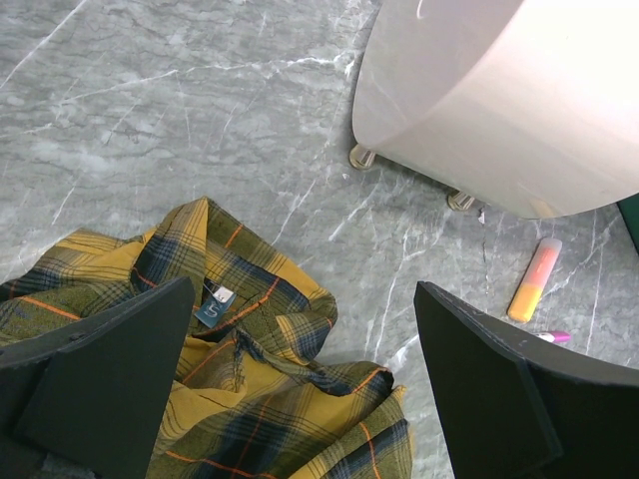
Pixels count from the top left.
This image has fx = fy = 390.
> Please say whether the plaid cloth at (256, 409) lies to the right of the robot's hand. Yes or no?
No.
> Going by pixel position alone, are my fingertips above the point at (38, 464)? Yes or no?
Yes.
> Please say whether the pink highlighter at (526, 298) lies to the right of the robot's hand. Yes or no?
Yes.
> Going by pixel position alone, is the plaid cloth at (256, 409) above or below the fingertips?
Below.
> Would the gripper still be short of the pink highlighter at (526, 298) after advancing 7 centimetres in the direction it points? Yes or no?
Yes.
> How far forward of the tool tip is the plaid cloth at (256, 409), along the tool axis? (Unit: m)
0.007
